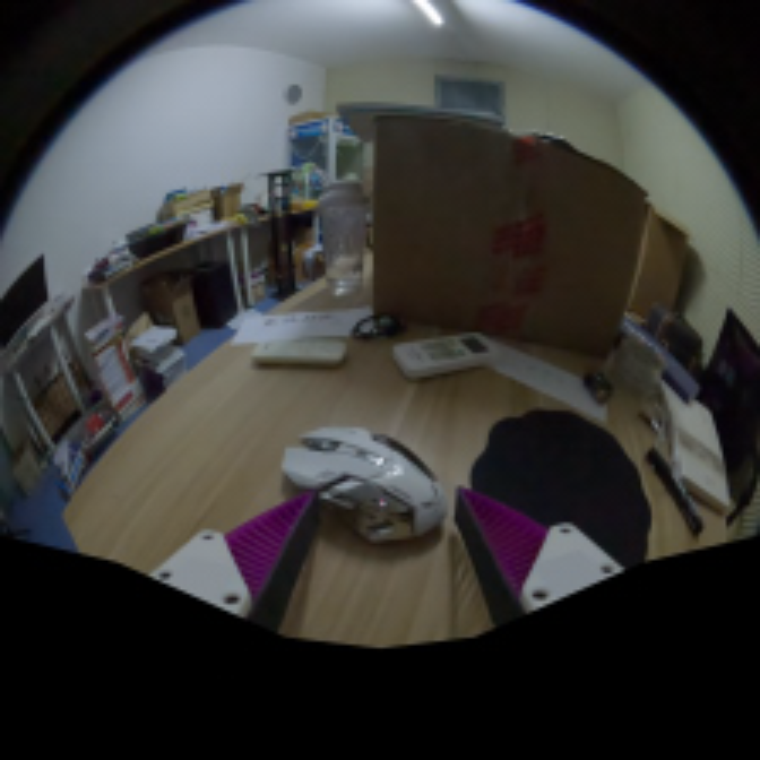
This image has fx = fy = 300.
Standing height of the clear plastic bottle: 20 cm.
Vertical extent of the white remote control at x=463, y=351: 2 cm.
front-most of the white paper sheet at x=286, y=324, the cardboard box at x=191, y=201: The white paper sheet.
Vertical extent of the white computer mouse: 5 cm.
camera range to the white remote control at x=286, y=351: 36 cm.
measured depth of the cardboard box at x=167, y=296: 157 cm.
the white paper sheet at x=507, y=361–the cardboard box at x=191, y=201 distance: 237 cm.
